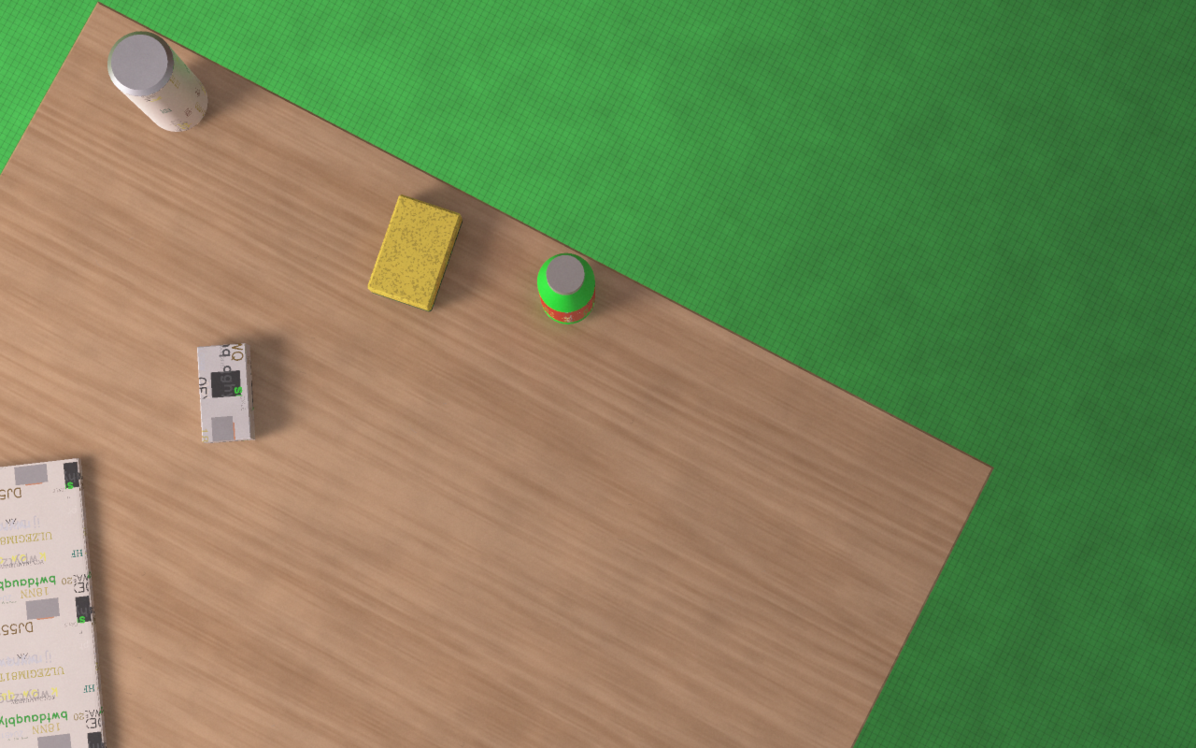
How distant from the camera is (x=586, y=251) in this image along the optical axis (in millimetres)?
2284

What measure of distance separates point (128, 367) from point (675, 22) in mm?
1032

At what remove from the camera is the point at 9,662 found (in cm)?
149.9

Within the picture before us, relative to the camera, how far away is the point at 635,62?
2307 millimetres

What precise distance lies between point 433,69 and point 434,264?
2.788ft

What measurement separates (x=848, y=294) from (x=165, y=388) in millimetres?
1027

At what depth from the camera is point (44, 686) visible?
149.7 centimetres

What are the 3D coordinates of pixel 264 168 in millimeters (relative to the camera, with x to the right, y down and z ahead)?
(-289, -178, 1546)

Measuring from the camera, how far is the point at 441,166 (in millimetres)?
2294

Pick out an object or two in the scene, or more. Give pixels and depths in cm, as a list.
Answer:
- can (157, 80): 141.7 cm
- box (226, 393): 150.8 cm

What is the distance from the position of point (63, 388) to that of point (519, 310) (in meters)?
0.396

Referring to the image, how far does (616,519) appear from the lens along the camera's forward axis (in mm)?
1519

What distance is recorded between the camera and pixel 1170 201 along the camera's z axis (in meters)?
2.291

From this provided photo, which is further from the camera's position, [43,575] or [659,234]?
[659,234]

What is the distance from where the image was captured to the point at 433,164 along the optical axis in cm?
229.4

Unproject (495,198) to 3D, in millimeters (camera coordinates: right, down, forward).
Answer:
(-131, -225, 2290)

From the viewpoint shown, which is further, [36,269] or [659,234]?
[659,234]
